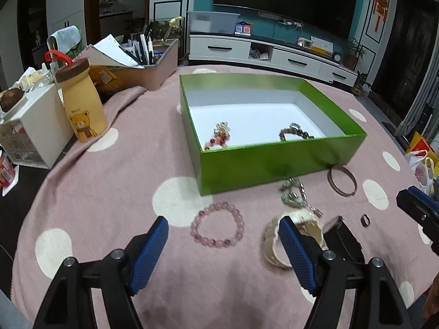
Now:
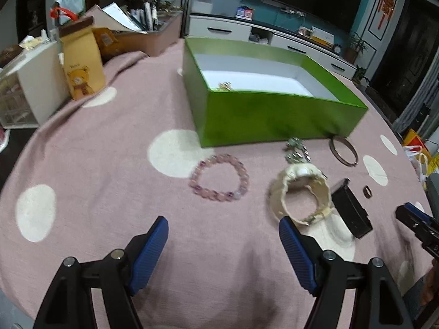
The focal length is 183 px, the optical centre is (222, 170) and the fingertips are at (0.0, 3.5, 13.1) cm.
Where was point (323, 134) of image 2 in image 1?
[321, 166]
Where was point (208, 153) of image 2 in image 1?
[207, 201]
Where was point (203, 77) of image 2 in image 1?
[195, 134]
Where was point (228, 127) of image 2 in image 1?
[225, 173]
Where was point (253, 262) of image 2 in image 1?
[247, 295]
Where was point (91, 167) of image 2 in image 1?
[101, 215]
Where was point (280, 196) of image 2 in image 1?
[272, 244]
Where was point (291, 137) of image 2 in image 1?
[288, 176]
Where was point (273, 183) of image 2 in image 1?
[267, 229]
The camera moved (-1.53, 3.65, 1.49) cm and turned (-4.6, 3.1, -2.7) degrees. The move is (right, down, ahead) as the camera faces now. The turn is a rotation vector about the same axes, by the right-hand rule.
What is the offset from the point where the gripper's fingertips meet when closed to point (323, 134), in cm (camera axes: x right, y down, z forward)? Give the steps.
Match in image 1: (321, 166)
Lens distortion: too large to triangulate
Depth by eye ~ 24.7 cm
Right of the camera ~ 15.4 cm
Down from the camera ~ -5.4 cm
From the fingertips = (right, down, depth) - fingertips = (15.4, -5.4, 24.7) - (0.0, 3.5, 13.1) = (15.4, -8.9, 11.6) cm
Between the fingers? no
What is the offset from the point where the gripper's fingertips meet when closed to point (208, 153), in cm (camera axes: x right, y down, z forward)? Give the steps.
Match in image 1: (207, 201)
Lens distortion: small
Without the rotation = (207, 201) rotated by (4.6, -3.1, 2.7) degrees = (196, 185)
Shift in y = 185 - 153 = 32 px
Pixels from centre = 185 - 170 = 15 px
Depth = (focal length * move down - pixels from centre * move ahead) / shift = (183 * 3.65 - 15 * 1.49) / 32 = (667.95 - 22.35) / 32 = 645.6 / 32 = 20.2 cm
Right of the camera = (x - centre x) * depth / focal length = (208 - 222) * 20.2 / 183 = -1.5 cm
Down from the camera = (y - centre y) * depth / focal length = (153 - 170) * 20.2 / 183 = -1.9 cm
From the fingertips = (right, down, depth) - fingertips = (-1.5, -1.9, 20.2) - (0.0, 3.5, 13.1) = (-1.5, -5.4, 7.1) cm
Between the fingers? no
